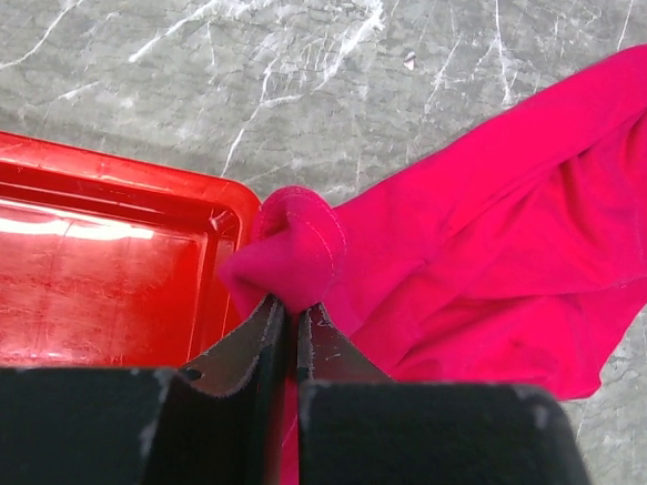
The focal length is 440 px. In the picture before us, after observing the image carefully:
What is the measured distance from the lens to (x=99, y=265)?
247 millimetres

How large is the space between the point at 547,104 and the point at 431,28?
11.7cm

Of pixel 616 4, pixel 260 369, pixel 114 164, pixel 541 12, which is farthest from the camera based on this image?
pixel 616 4

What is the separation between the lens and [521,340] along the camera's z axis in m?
0.329

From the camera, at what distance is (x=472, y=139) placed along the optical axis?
13.13 inches

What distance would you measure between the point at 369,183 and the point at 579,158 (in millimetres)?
193

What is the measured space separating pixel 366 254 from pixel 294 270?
15.8 cm

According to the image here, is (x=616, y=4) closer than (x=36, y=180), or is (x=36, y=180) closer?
(x=36, y=180)

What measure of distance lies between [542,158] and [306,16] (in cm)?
21.1

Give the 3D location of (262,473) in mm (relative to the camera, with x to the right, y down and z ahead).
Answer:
(-11, 41, 76)

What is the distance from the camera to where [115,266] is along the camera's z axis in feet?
0.819

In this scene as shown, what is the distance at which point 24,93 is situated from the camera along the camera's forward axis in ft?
0.789

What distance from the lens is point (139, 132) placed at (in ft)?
0.856

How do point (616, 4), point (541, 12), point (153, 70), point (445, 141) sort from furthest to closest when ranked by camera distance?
point (616, 4), point (541, 12), point (445, 141), point (153, 70)

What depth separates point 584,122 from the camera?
365 mm

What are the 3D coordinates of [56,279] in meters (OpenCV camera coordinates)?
(-0.151, 0.021, 0.239)

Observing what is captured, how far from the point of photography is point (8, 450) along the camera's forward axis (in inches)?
1.17

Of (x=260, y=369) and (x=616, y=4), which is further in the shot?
(x=616, y=4)

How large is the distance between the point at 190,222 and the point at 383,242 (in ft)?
0.410

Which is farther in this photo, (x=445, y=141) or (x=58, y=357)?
(x=445, y=141)

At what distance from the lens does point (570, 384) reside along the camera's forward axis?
33.9 centimetres

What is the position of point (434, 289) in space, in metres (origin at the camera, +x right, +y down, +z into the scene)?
(0.077, 0.032, 0.304)

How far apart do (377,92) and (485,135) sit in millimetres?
92
